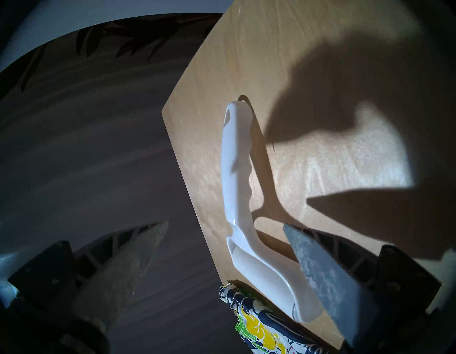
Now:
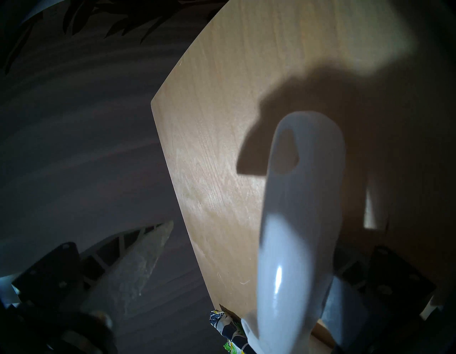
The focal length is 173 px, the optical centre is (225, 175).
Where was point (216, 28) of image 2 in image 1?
[199, 62]
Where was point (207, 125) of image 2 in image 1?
[201, 120]
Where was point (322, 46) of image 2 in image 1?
[238, 71]
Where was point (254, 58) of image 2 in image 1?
[217, 79]
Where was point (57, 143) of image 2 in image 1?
[78, 153]
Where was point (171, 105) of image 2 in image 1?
[178, 111]
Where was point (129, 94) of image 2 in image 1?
[141, 107]
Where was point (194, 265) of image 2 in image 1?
[208, 263]
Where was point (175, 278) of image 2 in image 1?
[190, 275]
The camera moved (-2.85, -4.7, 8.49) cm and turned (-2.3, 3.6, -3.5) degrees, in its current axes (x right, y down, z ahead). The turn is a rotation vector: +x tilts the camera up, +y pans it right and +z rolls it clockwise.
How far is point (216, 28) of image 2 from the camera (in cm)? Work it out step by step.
Same point in image 1: (199, 62)
Lens distortion: too large to triangulate
Depth by eye ≈ 10.4 cm
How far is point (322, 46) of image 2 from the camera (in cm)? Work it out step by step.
Same point in image 1: (238, 71)
Lens distortion: too large to triangulate
Depth by eye ≈ 5.7 cm
